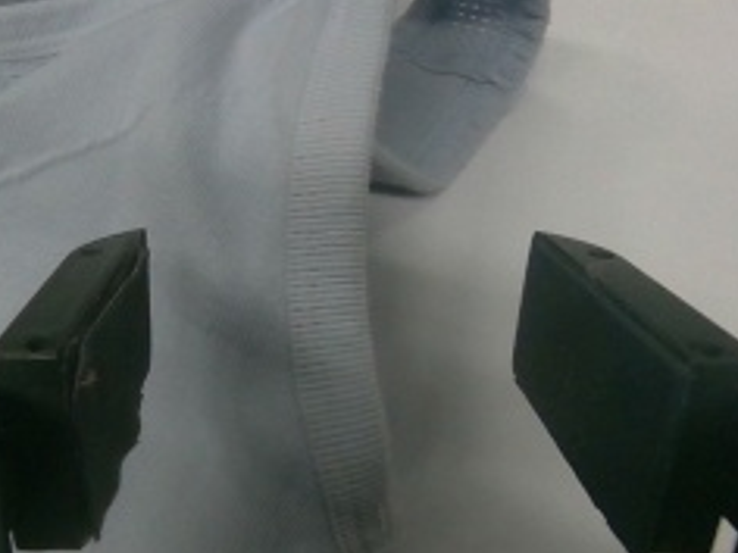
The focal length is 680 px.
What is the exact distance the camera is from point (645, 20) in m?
0.219

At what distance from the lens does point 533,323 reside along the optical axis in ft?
0.327

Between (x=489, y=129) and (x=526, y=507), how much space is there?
0.332ft

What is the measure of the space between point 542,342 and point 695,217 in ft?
0.362

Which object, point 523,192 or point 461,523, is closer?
point 461,523

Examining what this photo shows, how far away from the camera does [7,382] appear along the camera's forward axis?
6.4cm

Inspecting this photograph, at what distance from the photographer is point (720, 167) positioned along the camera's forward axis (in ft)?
0.637

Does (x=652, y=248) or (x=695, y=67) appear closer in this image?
(x=652, y=248)

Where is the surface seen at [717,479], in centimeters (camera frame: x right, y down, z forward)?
(3.4, 2.0, 7.5)

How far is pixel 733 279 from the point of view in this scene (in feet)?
0.587

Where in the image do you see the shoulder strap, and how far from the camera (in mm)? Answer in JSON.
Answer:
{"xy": [464, 1], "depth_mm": 193}

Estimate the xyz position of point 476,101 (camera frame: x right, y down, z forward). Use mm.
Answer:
(30, -50, 199)

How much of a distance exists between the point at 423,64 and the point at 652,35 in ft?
0.232

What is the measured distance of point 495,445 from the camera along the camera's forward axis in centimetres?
15.9

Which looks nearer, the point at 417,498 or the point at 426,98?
the point at 417,498

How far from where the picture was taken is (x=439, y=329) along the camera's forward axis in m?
0.171

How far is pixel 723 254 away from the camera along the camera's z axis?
0.182 metres
